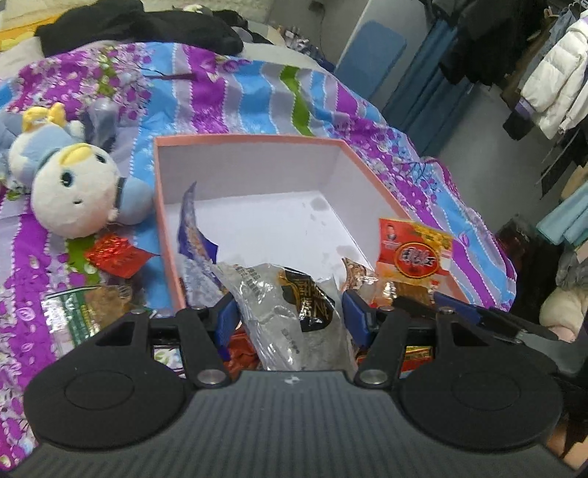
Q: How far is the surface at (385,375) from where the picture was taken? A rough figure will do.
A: 6 centimeters.
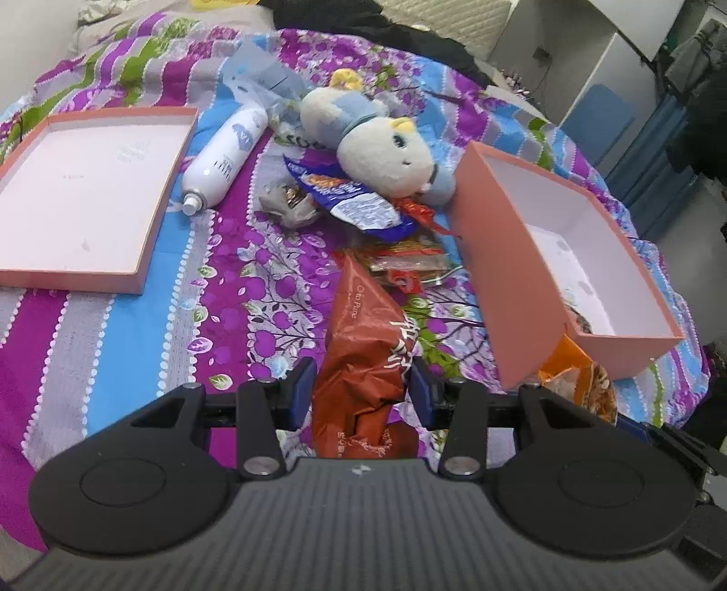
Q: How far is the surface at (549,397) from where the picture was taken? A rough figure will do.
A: 8 centimeters.
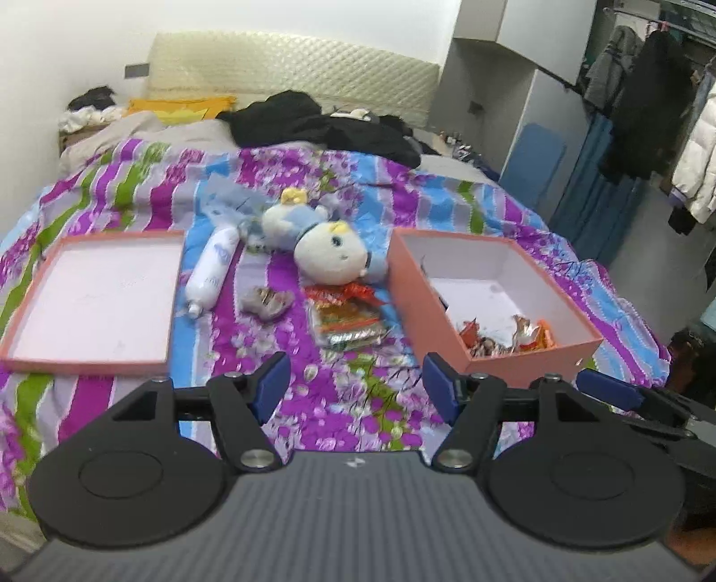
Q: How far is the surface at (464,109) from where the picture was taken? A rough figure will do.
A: 213 centimeters.
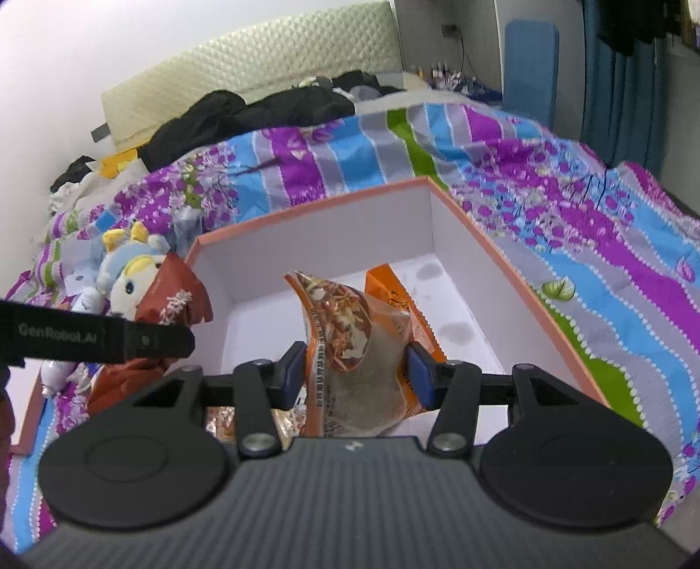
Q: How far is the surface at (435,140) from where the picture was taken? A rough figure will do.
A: 63 centimeters.
